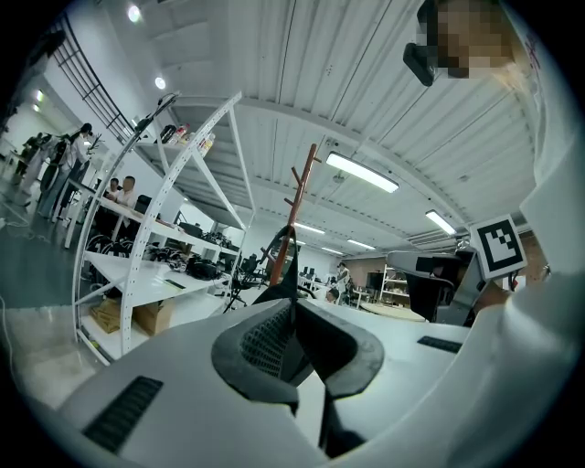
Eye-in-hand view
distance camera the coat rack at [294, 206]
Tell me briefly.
61cm, roughly.
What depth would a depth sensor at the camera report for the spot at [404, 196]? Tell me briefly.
About 228cm.
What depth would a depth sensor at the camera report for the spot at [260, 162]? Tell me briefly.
Somewhere near 265cm.
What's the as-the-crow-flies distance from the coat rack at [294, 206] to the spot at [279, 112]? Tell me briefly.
I'd say 154cm.
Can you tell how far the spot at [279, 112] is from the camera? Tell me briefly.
136cm from the camera.
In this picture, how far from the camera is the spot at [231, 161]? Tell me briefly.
Around 121cm.
